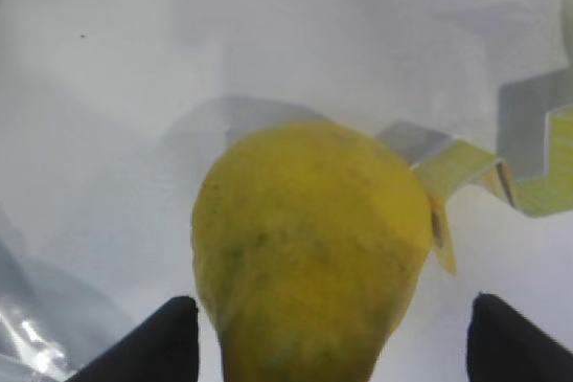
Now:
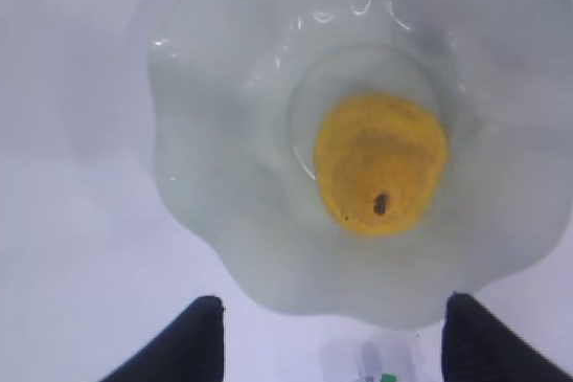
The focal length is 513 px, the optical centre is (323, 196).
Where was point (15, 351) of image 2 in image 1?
out of view
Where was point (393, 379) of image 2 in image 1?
out of view
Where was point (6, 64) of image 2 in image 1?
out of view
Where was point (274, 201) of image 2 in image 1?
out of view
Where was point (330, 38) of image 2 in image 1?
out of view
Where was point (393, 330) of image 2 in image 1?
out of view
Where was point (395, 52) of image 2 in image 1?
out of view
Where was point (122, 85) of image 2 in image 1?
out of view
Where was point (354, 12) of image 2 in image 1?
out of view
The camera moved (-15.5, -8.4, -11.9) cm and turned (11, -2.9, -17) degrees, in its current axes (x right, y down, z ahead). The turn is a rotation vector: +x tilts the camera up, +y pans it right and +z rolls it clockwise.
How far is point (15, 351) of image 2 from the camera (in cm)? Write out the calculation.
In image 1: out of view, so can't triangulate
Estimated depth: about 30.1 cm
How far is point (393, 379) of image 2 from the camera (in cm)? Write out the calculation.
In image 1: out of view, so can't triangulate
Estimated depth: about 29.5 cm
